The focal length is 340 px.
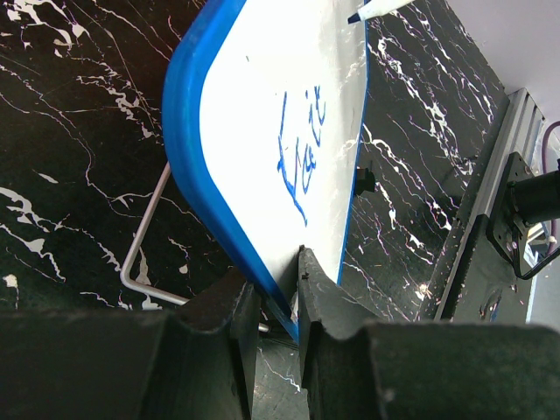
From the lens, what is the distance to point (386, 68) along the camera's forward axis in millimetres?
419

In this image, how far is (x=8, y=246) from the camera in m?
0.179

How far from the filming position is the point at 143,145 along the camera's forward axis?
0.762 ft

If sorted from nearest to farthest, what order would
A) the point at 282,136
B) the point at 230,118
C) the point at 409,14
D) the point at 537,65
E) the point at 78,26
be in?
the point at 230,118, the point at 282,136, the point at 78,26, the point at 409,14, the point at 537,65

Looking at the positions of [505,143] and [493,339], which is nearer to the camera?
[493,339]

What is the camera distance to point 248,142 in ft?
0.296

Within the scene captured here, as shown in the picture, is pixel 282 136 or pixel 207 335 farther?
pixel 282 136

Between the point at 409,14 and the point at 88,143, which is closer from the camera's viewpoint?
the point at 88,143

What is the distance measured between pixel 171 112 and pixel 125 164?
17.9 centimetres

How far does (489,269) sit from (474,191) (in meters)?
0.107

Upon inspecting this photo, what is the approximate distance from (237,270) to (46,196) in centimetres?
15.1

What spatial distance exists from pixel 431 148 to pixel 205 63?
416 millimetres

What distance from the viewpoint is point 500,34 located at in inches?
24.31

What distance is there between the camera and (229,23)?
0.076m

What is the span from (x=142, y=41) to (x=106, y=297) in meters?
0.186

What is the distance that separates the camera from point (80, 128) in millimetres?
214

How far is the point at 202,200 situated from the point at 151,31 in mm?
247

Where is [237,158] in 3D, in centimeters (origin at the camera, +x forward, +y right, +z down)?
(8.3, -1.1, -1.3)

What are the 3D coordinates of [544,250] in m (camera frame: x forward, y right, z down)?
(0.515, 0.402, 0.057)

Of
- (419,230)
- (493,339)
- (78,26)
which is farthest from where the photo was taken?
(419,230)

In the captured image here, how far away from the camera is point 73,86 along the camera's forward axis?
0.218 metres

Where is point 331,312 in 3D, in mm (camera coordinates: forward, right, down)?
(78, 11, 23)

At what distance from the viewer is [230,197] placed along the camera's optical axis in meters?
0.081
